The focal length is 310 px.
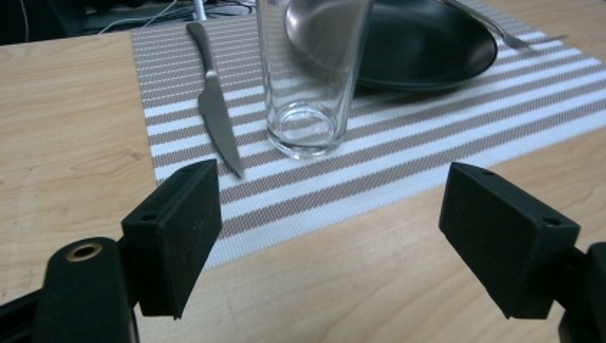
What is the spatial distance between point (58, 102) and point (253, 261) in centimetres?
21.8

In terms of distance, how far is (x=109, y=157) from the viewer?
0.214 meters

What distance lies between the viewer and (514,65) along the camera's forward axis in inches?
12.50

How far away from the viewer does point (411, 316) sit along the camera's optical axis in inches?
5.98

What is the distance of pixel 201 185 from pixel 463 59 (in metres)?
0.295

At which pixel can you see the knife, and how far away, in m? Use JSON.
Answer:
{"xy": [214, 106], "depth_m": 0.247}

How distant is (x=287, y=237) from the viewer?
17.8cm

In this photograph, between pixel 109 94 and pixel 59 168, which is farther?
pixel 109 94

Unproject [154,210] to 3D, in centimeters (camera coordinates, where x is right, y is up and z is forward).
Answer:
(-3.3, -0.9, 7.0)

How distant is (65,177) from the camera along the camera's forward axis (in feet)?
0.660

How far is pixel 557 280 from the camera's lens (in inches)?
2.65

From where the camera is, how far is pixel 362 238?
179 millimetres

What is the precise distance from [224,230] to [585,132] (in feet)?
0.953

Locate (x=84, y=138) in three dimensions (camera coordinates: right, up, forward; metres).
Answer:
(-0.159, 0.024, 0.225)

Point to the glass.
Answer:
(315, 85)

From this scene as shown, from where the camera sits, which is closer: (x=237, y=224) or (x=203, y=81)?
(x=237, y=224)

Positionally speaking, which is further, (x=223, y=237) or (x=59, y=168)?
(x=59, y=168)

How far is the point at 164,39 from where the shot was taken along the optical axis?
32.4 centimetres

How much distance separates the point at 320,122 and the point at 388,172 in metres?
0.059
